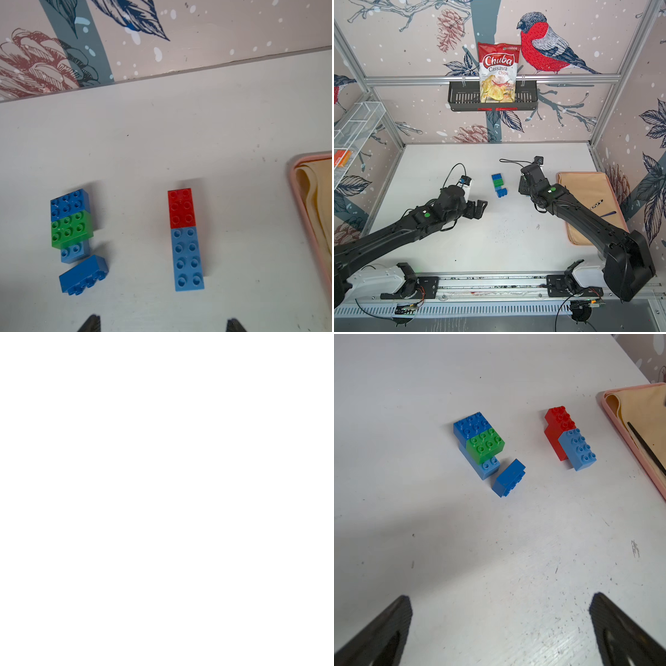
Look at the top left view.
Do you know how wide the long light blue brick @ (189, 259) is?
1.2 inches
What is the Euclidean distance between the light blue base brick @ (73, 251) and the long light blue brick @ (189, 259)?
6.0 inches
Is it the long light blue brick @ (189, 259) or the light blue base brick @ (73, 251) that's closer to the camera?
The long light blue brick
